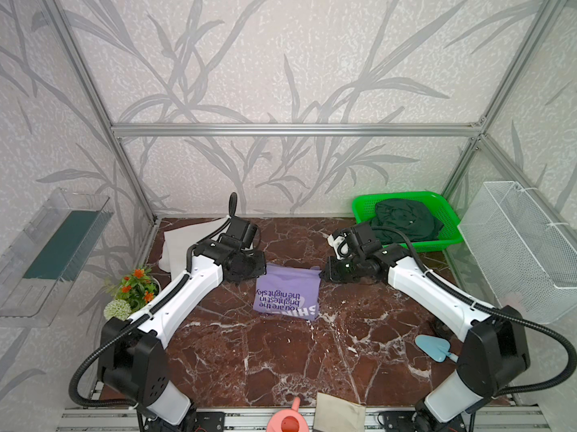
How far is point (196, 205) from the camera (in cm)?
124.8
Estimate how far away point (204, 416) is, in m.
0.762
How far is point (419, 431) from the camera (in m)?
0.718
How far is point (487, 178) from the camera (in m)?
0.985
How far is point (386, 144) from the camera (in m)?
1.046
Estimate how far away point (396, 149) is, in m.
1.061
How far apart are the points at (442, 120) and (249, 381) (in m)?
1.012
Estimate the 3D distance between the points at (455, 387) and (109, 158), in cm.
114.5
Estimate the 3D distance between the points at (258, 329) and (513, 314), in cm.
65.9
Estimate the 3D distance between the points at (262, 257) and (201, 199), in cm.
59.0
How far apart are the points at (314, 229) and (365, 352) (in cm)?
51.2
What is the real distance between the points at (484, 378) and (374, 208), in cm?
83.0
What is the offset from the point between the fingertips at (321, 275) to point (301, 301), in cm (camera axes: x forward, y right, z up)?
3.3, -5.5, -8.0
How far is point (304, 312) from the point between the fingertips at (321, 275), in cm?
13.3
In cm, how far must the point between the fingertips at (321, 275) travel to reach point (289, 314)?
16.4
